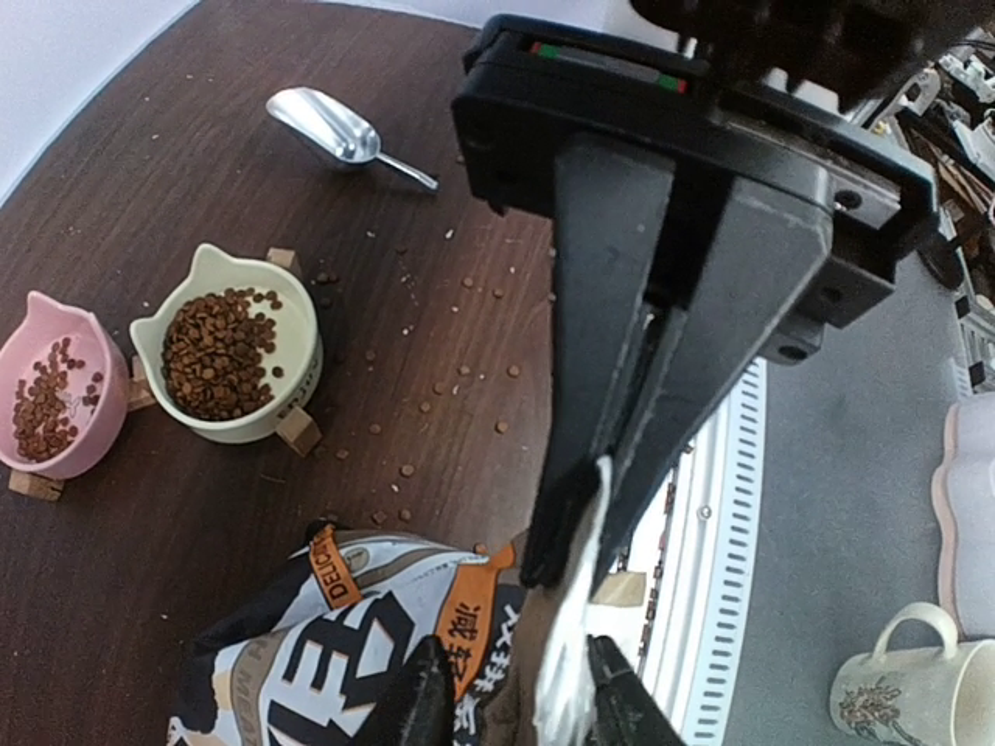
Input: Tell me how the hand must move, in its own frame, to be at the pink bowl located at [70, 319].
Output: left: 34 cm, up: 1 cm, forward: 23 cm
